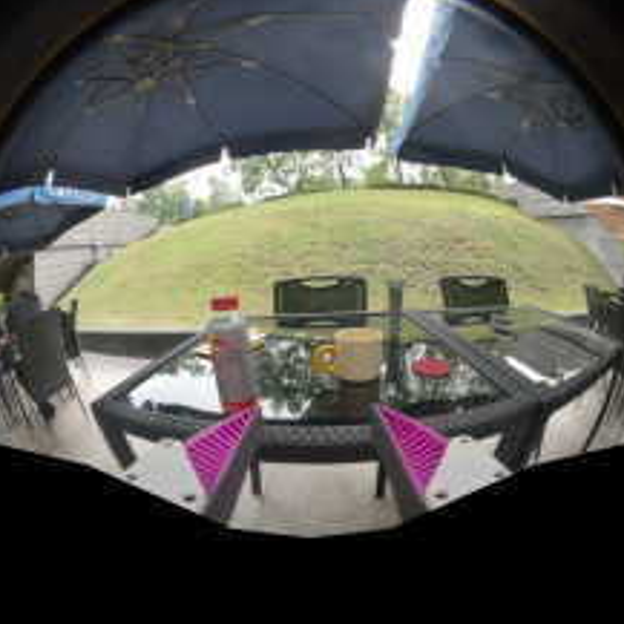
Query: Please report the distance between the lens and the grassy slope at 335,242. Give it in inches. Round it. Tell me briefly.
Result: That's 164in.
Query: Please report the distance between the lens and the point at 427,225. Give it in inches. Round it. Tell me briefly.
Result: That's 169in.
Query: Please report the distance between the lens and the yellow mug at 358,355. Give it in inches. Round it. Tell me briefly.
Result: That's 17in.
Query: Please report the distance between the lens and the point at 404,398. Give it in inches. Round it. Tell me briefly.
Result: That's 15in.
